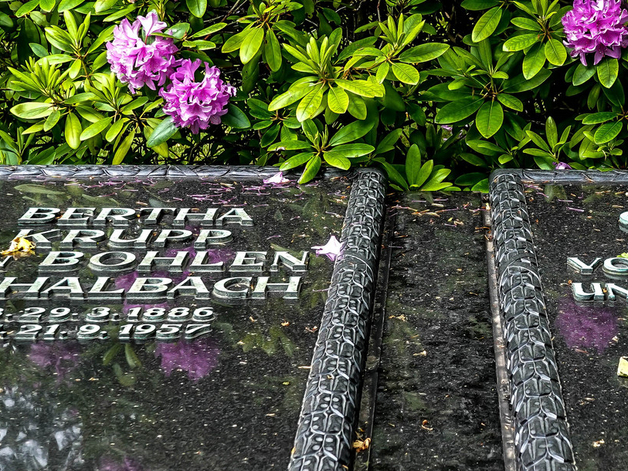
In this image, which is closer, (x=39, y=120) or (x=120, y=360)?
(x=120, y=360)

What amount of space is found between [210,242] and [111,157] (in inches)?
27.7

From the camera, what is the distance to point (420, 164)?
2639 mm

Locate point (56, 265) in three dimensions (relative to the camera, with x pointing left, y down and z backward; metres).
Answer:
(0.51, 0.06, -2.09)

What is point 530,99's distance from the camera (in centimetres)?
275

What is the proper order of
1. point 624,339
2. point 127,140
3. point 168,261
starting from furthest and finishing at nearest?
point 127,140 → point 168,261 → point 624,339

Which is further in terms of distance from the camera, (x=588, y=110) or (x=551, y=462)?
(x=588, y=110)

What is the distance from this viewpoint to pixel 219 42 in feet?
9.00

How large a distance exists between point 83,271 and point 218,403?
59cm

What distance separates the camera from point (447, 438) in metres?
1.61

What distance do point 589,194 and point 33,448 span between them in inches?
54.3

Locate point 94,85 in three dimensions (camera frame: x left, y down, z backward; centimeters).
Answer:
(55, -38, -262)

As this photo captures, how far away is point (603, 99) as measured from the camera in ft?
8.54

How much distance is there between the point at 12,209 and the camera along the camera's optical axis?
240 centimetres

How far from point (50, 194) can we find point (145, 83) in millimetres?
366

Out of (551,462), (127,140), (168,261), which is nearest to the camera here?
(551,462)

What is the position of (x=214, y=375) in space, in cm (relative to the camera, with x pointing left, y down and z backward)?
(16, 23, -168)

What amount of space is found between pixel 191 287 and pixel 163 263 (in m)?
0.14

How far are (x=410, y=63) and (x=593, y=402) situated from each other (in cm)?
123

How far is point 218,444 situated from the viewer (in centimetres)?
150

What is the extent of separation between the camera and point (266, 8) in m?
2.52

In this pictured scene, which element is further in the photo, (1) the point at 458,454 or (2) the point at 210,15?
(2) the point at 210,15

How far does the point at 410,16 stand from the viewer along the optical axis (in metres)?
2.57
